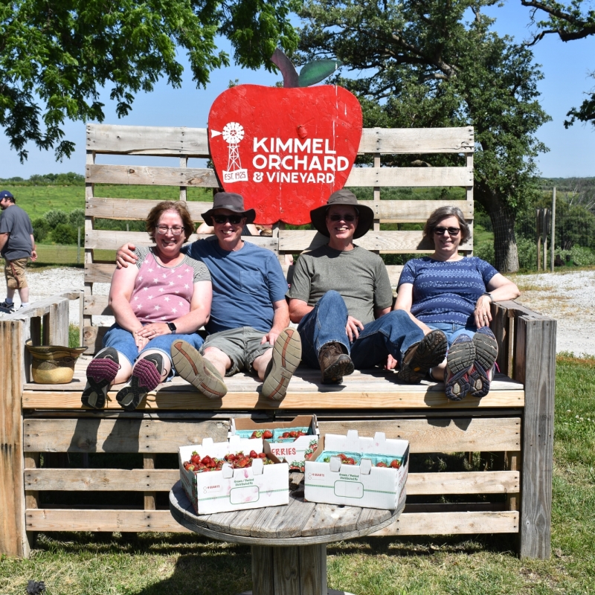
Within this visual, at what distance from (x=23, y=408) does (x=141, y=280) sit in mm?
1042

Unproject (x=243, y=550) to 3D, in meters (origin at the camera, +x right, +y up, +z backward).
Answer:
(-0.30, -1.39, -3.64)

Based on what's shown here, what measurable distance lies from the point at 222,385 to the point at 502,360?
1903mm

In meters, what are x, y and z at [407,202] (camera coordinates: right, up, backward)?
(0.84, 0.73, -5.07)

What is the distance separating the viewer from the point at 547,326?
3500mm

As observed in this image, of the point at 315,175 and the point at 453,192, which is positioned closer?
the point at 315,175

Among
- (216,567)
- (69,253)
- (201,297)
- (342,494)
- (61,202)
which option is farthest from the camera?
(61,202)

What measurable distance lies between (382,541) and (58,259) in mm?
22389

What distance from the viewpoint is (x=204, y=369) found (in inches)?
126

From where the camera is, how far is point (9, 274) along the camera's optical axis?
11.9 m

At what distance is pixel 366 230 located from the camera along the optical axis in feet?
15.8

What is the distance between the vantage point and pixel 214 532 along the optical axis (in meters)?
2.27

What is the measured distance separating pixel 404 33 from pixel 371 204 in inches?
745

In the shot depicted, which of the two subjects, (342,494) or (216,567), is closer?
(342,494)

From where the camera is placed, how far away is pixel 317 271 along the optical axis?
4.40 meters

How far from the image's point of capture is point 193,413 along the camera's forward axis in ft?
11.5

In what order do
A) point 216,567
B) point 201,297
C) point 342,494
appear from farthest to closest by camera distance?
point 201,297 → point 216,567 → point 342,494

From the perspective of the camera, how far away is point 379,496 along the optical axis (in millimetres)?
2373

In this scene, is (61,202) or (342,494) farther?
(61,202)

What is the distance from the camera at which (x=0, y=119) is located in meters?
17.2

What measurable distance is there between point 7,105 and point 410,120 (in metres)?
10.8

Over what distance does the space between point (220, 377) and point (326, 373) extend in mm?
547

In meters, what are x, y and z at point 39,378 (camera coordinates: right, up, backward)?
(-1.39, -0.43, -3.55)
